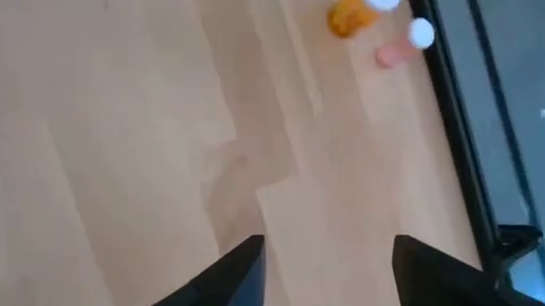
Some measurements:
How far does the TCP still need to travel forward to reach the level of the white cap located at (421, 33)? Approx. 27.6 cm
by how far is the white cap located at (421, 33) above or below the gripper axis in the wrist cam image 8.1 cm up
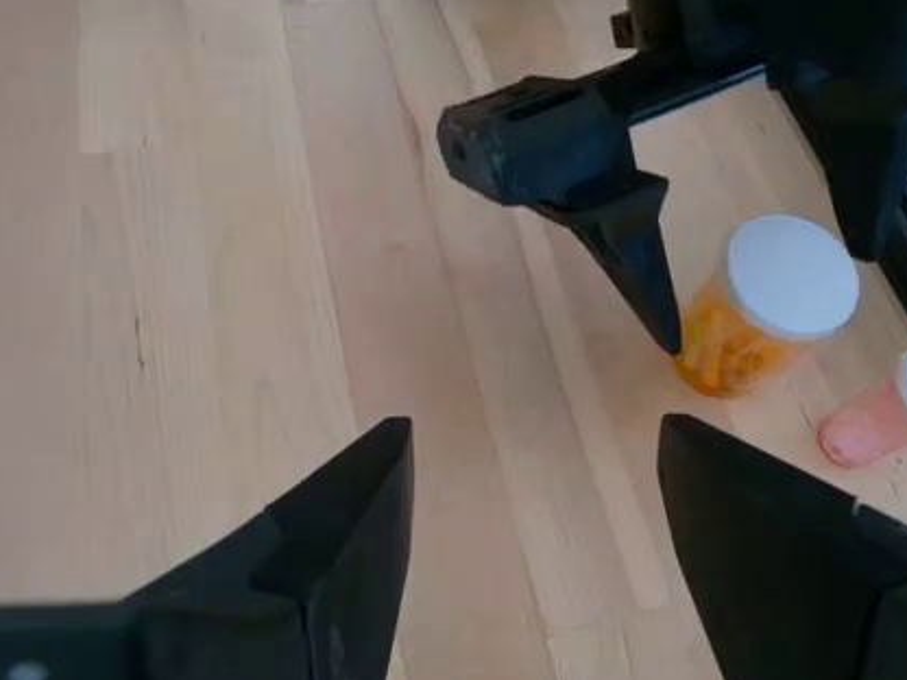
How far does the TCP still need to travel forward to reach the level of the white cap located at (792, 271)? Approx. 12.7 cm
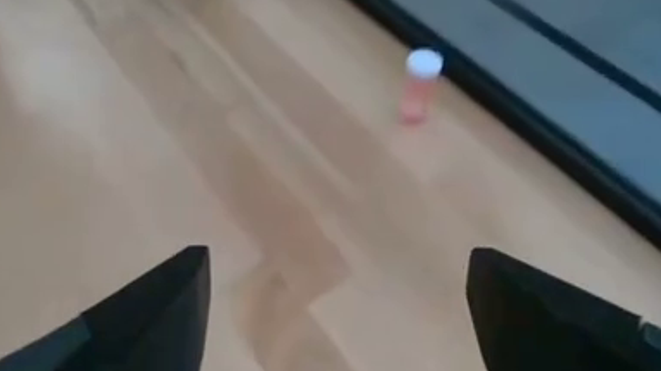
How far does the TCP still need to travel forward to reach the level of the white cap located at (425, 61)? Approx. 35.7 cm
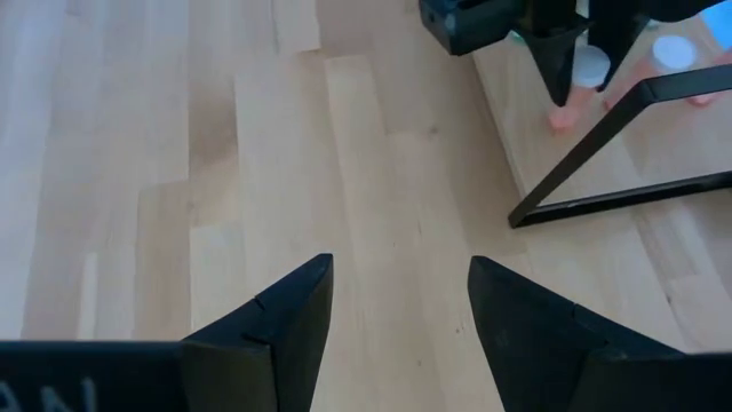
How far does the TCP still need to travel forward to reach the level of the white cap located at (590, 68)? Approx. 14.7 cm
